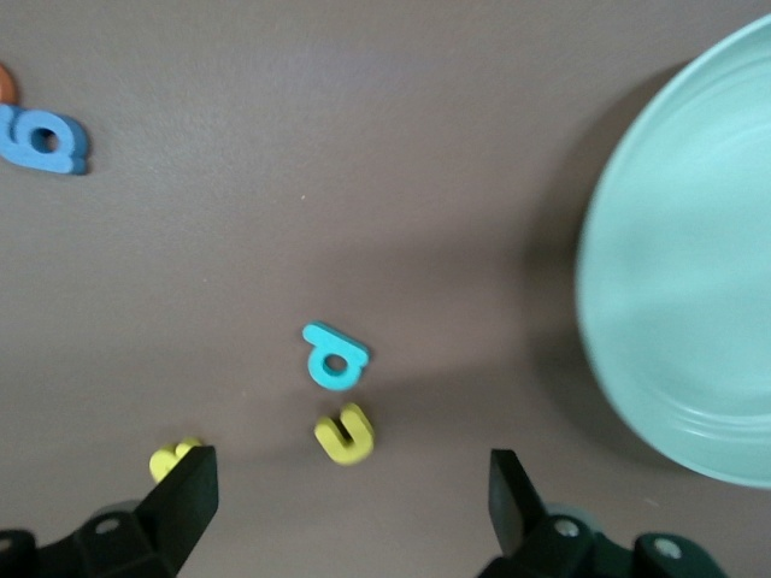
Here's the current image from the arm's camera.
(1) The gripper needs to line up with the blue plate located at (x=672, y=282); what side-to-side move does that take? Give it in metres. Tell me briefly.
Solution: Something like 0.136m right.
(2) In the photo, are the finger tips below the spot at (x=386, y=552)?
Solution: No.
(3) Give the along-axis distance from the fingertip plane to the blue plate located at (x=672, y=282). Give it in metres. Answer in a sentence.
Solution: It's 0.046m.
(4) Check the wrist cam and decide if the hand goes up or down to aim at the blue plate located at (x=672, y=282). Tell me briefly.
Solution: Up.
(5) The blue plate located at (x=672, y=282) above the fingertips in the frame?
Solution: Yes.
